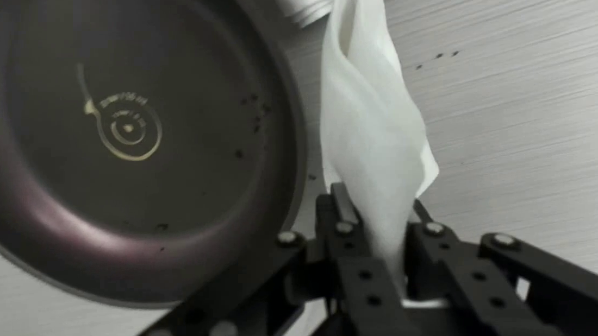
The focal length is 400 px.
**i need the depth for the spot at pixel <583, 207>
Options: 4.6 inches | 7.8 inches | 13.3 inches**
13.3 inches

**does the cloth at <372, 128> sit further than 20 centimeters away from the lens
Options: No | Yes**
No

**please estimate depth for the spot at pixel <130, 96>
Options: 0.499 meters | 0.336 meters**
0.336 meters

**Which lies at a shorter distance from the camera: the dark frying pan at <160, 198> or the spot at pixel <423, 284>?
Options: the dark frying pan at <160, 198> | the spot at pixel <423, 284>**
the spot at pixel <423, 284>

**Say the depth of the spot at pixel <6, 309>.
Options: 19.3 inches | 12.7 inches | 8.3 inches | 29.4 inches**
19.3 inches

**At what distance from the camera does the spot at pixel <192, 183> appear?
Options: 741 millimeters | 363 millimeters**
363 millimeters

